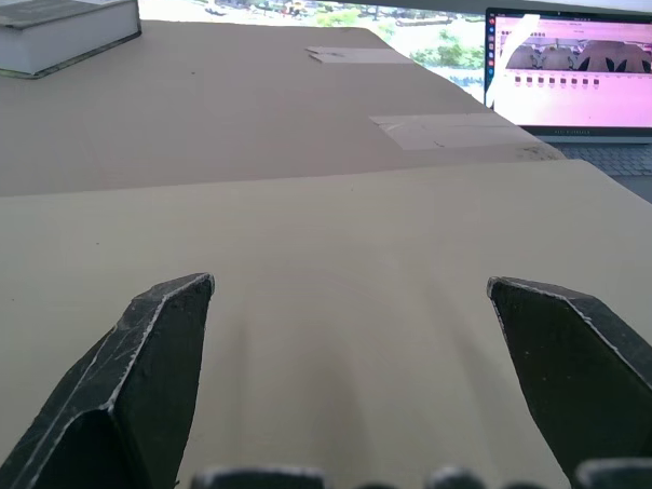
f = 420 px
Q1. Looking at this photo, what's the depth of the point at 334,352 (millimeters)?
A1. 136

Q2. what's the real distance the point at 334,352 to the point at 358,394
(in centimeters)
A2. 1.7

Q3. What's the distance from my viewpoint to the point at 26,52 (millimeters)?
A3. 324

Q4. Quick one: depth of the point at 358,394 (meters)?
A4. 0.124

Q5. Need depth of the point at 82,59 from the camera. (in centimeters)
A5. 39.5

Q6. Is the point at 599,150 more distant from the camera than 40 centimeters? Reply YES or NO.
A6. YES

